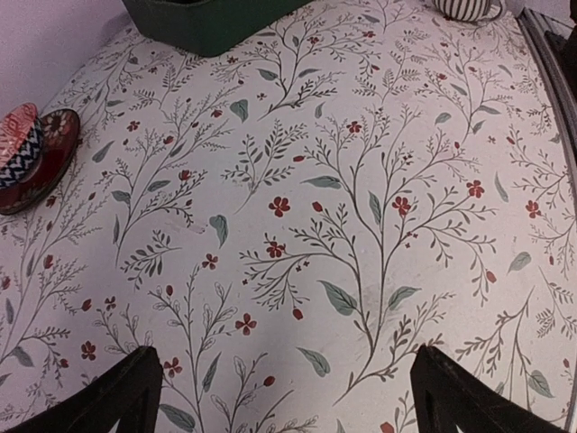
(1) In terms of distance to the camera, which is greater: the point at 181,371 or the point at 66,253?
Solution: The point at 66,253
(2) Can you tell me whether the point at 496,251 or the point at 269,86 is closer to the camera?
Solution: The point at 496,251
(3) Tell me the distance from the viewpoint to the point at 263,96. A rough figure will do.
Solution: About 301 millimeters
(4) Compute the norm of the vector from the point at 269,86 to the point at 367,57. A rough figure will do.
Solution: About 124 millimeters
(5) Would you say the point at 234,202 sits under 100 millimeters away from the camera?
Solution: No
(6) distance camera the point at 367,57
A rough figure will do.
Solution: About 322 millimeters
